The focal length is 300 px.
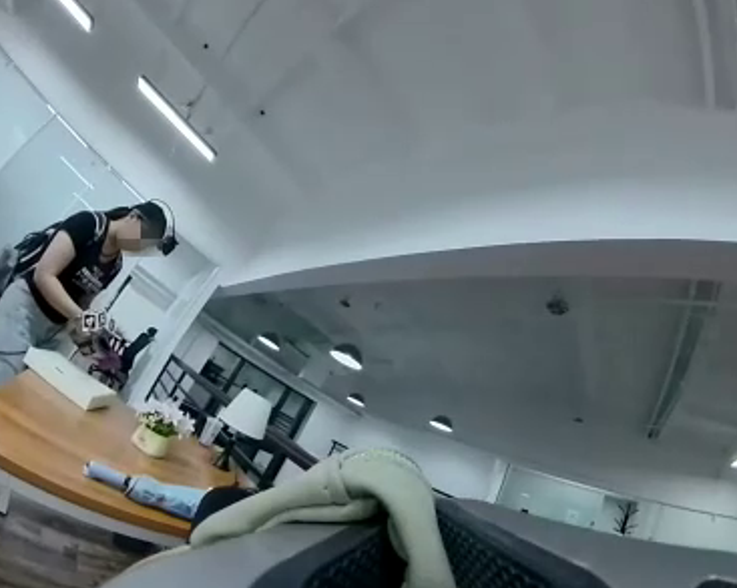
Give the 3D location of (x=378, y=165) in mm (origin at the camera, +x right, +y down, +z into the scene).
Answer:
(84, -1439, 3363)

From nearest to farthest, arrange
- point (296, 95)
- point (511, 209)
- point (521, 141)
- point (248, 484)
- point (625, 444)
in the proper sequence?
point (248, 484) < point (511, 209) < point (521, 141) < point (296, 95) < point (625, 444)

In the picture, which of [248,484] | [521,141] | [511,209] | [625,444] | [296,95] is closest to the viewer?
[248,484]

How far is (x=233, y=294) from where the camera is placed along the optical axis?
13.783ft

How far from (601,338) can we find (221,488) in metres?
3.73

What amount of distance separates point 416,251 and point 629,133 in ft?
4.85

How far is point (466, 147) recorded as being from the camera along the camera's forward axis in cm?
237.9

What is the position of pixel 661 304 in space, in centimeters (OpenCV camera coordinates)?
(273.6, -2.6, 207.3)

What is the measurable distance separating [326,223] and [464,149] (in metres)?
1.48

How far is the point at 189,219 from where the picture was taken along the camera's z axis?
407.4 centimetres

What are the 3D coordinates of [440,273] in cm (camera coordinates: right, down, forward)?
(40.1, -11.9, 167.8)

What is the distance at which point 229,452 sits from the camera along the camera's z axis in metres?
1.21

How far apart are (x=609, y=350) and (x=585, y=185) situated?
8.717ft

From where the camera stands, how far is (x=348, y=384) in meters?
6.47

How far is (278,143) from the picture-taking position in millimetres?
3855

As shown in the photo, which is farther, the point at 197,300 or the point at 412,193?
the point at 197,300

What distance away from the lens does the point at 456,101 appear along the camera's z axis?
2354 mm

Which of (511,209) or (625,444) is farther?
(625,444)

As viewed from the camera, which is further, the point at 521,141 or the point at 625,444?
the point at 625,444

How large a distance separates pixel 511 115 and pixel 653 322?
2429 millimetres

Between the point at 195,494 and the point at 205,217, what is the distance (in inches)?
169.58

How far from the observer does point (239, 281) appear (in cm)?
380.7

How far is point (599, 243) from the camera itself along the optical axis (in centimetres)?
97.8
